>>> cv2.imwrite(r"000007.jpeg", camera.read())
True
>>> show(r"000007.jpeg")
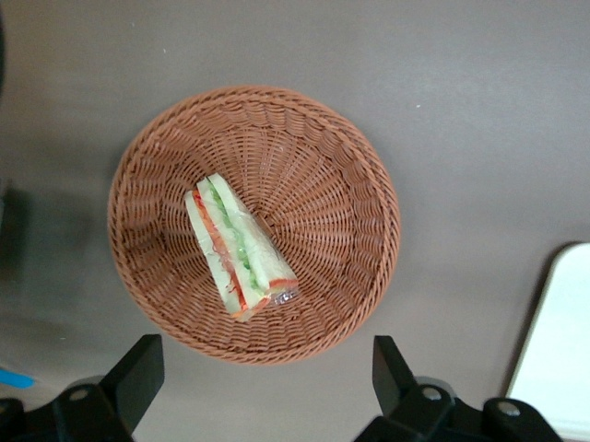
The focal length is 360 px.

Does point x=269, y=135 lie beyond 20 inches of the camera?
nope

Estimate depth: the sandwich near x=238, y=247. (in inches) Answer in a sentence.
The photo places the sandwich near x=238, y=247 at a depth of 12.7 inches.

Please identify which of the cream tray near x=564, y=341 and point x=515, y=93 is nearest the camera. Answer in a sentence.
Of the cream tray near x=564, y=341 and point x=515, y=93, the camera is closer to point x=515, y=93.

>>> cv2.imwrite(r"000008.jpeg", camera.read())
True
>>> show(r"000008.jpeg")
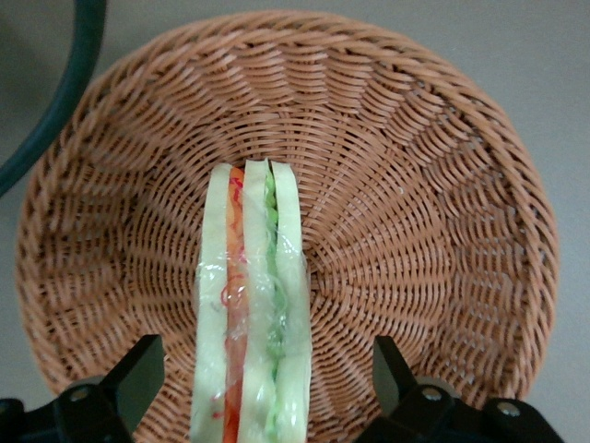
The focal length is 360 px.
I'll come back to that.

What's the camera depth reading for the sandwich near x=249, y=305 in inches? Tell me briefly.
The scene depth at the sandwich near x=249, y=305 is 6.2 inches.

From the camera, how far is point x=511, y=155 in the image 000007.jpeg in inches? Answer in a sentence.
In camera coordinates, point x=511, y=155 in the image 000007.jpeg has a depth of 15.2 inches.

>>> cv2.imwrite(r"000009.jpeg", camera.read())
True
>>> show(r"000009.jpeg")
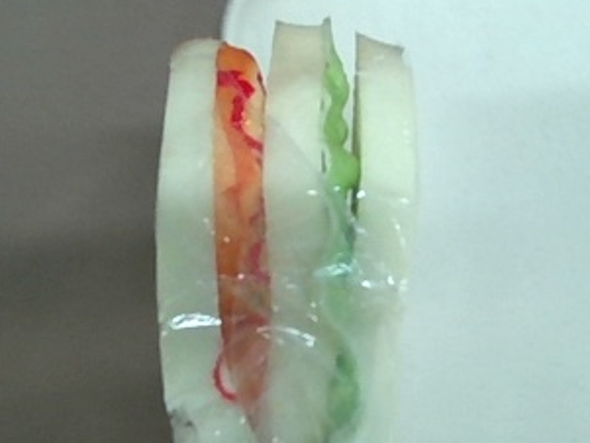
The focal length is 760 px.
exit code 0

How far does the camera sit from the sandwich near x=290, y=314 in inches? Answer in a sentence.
The camera sees the sandwich near x=290, y=314 at a depth of 4.4 inches.

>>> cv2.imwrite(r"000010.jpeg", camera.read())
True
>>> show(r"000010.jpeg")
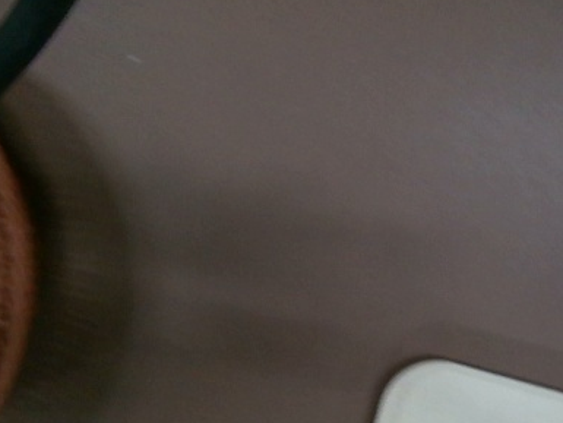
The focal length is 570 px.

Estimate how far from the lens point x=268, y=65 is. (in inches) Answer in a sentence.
From where the picture was taken, point x=268, y=65 is about 13.0 inches away.

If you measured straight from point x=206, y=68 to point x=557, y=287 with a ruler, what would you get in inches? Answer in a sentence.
Point x=557, y=287 lies at a distance from point x=206, y=68 of about 9.2 inches.

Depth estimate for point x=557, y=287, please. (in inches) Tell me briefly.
From the lens, point x=557, y=287 is about 11.9 inches away.

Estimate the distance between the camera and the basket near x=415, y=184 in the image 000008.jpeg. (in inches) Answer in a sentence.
From where the picture was taken, the basket near x=415, y=184 in the image 000008.jpeg is about 8.8 inches away.

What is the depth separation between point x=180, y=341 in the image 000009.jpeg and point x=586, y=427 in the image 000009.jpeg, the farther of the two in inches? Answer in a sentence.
The depth of point x=586, y=427 in the image 000009.jpeg minus the depth of point x=180, y=341 in the image 000009.jpeg comes out to 7.0 inches.

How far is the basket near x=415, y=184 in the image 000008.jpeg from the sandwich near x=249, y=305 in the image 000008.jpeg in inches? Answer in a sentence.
The basket near x=415, y=184 in the image 000008.jpeg and the sandwich near x=249, y=305 in the image 000008.jpeg are 5.1 inches apart.

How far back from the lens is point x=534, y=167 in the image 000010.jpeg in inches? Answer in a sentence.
Point x=534, y=167 in the image 000010.jpeg has a depth from the camera of 11.9 inches.

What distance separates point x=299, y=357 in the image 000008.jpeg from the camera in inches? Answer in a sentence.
Along the camera's viewing axis, point x=299, y=357 in the image 000008.jpeg is 6.0 inches out.

